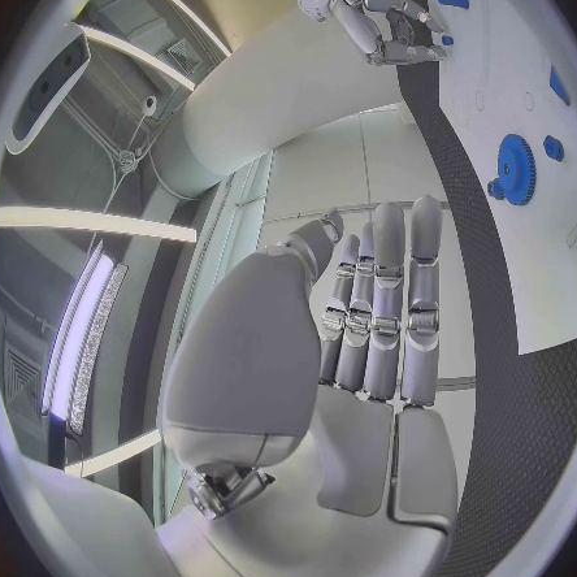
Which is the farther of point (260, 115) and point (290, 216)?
point (290, 216)

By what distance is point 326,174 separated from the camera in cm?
145.8

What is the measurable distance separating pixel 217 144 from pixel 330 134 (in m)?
1.155

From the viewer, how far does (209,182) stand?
1.671 m

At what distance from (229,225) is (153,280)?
0.979 metres

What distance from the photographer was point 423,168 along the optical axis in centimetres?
103.4

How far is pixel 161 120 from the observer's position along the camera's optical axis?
131.3 centimetres

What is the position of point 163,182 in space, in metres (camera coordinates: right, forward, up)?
(-1.368, 1.522, 0.898)

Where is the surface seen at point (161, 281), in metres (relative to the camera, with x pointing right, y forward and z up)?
(-1.380, 1.663, 0.054)

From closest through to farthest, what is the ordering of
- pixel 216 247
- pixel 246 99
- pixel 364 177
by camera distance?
pixel 246 99
pixel 364 177
pixel 216 247

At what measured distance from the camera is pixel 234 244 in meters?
1.893

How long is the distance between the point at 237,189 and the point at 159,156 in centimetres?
96.5

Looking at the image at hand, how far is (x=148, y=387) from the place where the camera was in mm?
1467

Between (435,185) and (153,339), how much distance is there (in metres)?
2.814

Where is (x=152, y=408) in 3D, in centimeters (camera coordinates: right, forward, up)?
(-138.9, 135.8, -97.5)

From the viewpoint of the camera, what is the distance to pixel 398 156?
45.67 inches

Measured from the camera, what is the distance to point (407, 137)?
1155 mm

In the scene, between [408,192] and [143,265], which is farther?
[143,265]

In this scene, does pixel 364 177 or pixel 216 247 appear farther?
pixel 216 247

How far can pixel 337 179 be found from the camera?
4.553 feet

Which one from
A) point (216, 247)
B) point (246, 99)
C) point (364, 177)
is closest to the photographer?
point (246, 99)

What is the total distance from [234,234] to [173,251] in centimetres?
72.8

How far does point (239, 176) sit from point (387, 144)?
5.627 feet
